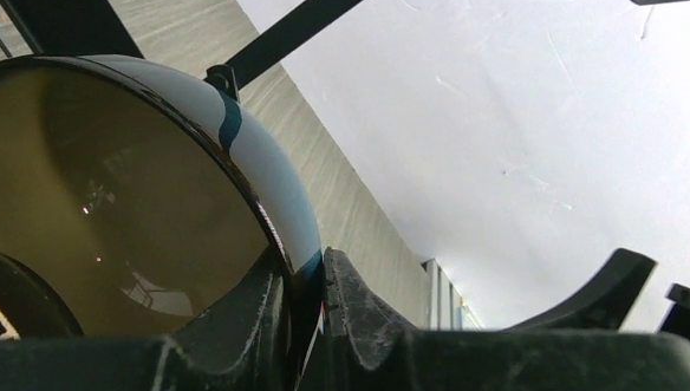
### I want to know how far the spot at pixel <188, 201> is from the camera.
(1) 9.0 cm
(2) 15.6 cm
(2)

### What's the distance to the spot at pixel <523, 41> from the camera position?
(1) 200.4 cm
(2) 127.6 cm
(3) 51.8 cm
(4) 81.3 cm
(3)

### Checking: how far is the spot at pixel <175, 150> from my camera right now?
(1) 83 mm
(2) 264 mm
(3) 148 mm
(3)

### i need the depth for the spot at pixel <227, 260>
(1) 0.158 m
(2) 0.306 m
(1)

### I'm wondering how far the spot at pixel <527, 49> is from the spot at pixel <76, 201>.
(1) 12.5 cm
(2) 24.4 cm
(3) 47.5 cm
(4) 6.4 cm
(3)

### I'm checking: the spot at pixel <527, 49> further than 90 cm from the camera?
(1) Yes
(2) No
(2)

